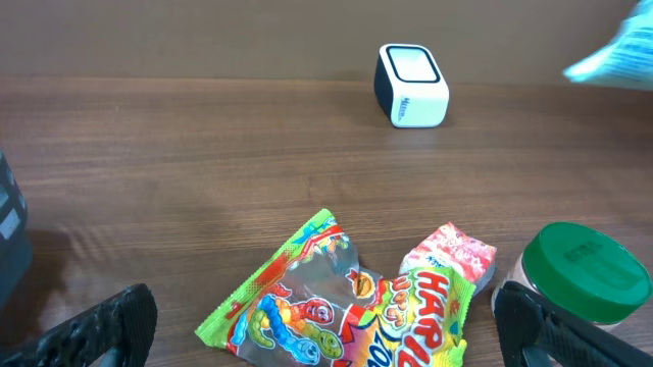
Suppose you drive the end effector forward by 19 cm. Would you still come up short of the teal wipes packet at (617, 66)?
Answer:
Nope.
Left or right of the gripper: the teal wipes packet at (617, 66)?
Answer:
Right.
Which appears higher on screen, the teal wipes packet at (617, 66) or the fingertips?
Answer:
The teal wipes packet at (617, 66).
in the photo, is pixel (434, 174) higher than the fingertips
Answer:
Yep.
